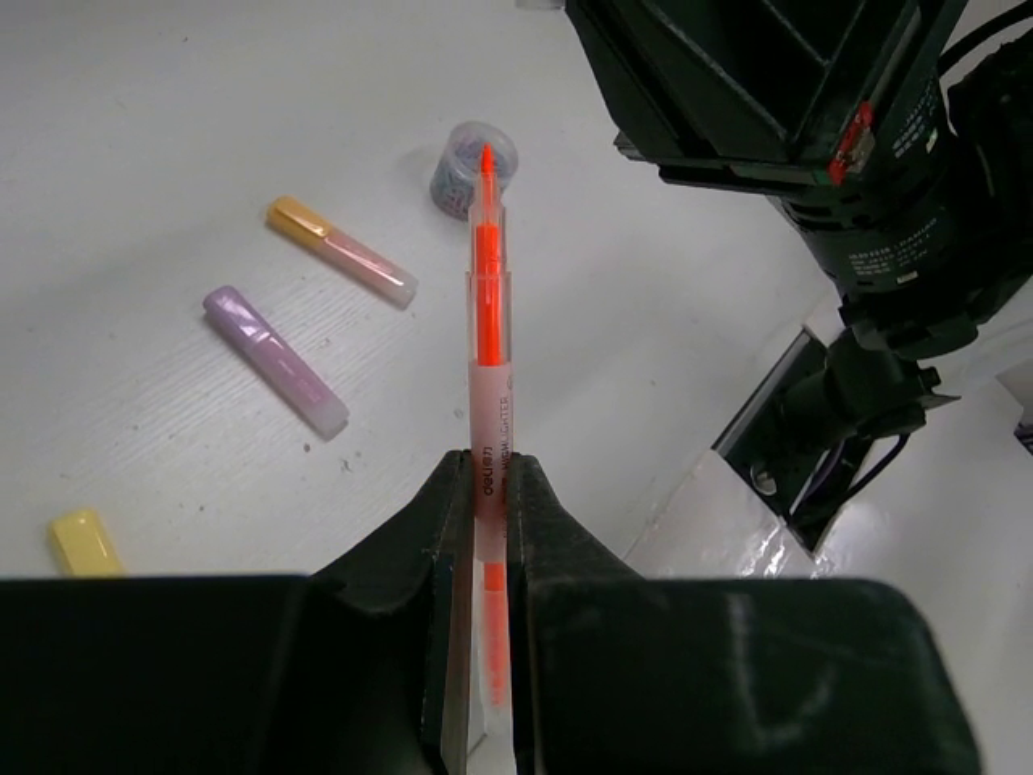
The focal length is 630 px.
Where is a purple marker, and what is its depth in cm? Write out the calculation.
Location: (228, 307)
Edge pixels: (210, 292), (341, 429)
Span in the image = sqrt((341 - 210)^2 + (429 - 292)^2) = 190 px
Physical span: about 12.1 cm
Distance = focal length * physical span / span in the image = 630 * 12.1 / 190 = 40.1 cm
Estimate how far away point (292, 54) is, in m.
0.520
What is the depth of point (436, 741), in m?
0.072
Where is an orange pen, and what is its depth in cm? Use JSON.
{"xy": [489, 275], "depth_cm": 13.2}
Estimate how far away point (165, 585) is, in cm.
3.5
